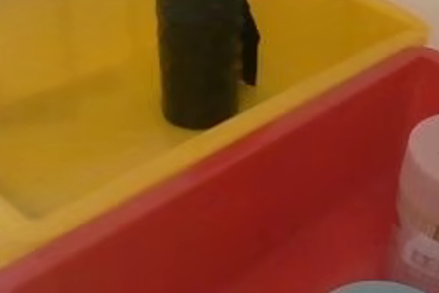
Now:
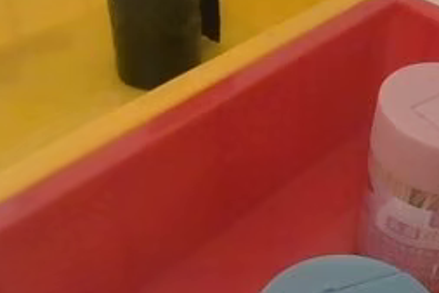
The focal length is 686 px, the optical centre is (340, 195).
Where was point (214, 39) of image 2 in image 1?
[250, 83]
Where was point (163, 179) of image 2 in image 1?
[214, 211]
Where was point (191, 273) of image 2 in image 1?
out of view
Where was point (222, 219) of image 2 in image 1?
[261, 249]
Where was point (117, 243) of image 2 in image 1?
[170, 267]
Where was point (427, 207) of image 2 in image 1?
out of view
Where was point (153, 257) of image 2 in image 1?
[199, 282]
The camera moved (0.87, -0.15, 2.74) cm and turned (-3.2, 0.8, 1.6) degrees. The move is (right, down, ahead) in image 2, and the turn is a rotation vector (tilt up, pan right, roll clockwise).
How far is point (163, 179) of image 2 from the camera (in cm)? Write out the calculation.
Match in image 1: (214, 211)
Lens distortion: small
Corrected for the turn = (214, 211) rotated by (3.2, -0.8, -1.6) degrees = (204, 176)
Disparity in x = 204 - 163 = 41 px
Pixels from centre = 204 - 340 = -136 px
Depth = (focal length * move right - pixels from centre * move ahead) / disparity = (686 * 0.87 - (-136) * 2.74) / 41 = (596.82 - (-372.64)) / 41 = 969.46 / 41 = 23.6 cm
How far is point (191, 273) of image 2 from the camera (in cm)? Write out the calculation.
Match in image 1: out of view, so can't triangulate
Depth by eye: about 27.0 cm
